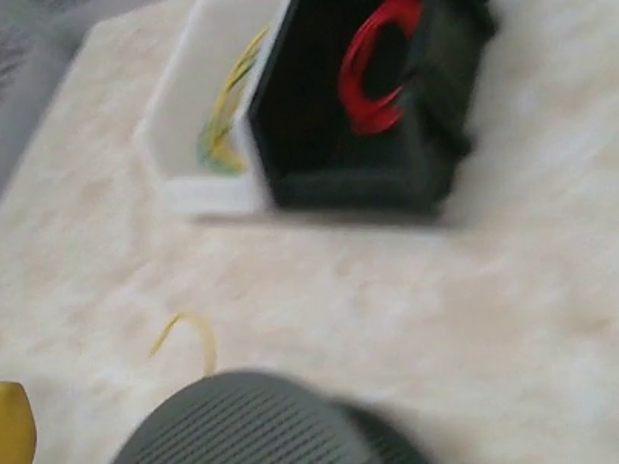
the spool located at column 280, row 457 z distance from camera (inches): 11
the point at column 149, row 116 distance to camera (inches): 18
camera-to-point at column 56, row 228 distance (inches): 25
farther from camera (the point at column 246, row 321 vs the point at column 60, row 16): point at column 60, row 16
